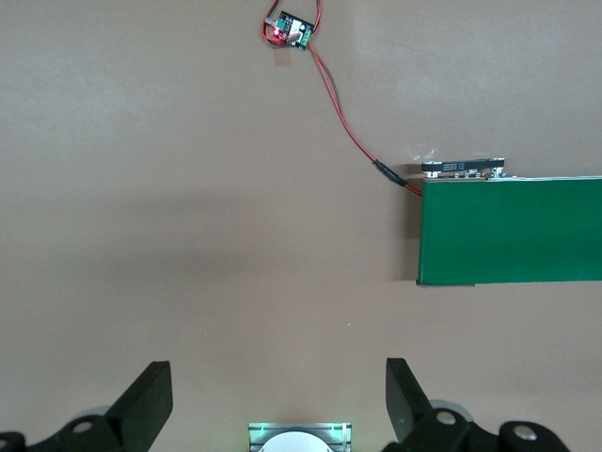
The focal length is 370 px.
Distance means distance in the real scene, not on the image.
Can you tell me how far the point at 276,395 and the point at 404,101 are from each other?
549 mm

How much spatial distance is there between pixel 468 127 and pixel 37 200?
2.232 feet

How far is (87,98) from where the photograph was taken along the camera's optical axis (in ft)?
1.758

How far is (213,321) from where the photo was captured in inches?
24.83

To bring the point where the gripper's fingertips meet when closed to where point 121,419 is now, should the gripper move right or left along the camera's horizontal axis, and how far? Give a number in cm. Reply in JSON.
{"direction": "left", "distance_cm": 4.7}

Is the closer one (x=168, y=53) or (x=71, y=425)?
(x=71, y=425)

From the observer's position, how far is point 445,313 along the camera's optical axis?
61.6 centimetres

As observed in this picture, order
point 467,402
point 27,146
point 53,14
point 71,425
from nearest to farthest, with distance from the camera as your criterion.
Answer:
point 71,425 < point 53,14 < point 27,146 < point 467,402

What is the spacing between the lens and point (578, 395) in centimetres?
65.3

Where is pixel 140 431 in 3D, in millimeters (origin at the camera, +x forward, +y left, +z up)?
(122, 55, -68)

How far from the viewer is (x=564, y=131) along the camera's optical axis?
531mm

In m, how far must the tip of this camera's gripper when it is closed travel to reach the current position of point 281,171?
0.423

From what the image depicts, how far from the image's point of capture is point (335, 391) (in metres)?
0.663

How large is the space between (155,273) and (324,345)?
0.313 meters

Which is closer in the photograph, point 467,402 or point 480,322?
point 480,322

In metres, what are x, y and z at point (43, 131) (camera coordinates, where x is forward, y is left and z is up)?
(0.550, 0.396, 0.150)

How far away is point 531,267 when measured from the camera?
51.1cm

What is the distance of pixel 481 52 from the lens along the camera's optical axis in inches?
19.90

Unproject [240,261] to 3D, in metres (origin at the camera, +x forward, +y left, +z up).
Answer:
(0.599, 0.104, -0.051)

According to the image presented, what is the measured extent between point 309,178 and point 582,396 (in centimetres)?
63.0

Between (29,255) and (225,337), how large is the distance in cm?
35.5

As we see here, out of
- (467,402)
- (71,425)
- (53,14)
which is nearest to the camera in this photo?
(71,425)

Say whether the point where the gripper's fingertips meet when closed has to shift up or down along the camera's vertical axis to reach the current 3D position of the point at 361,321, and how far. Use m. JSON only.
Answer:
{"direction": "down", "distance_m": 0.094}

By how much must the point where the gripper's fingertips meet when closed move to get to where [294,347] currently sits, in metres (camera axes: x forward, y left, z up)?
(0.476, 0.006, -0.143)

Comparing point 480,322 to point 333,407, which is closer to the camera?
point 480,322

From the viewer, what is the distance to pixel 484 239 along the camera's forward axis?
50.5 cm

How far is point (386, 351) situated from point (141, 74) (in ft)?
1.939
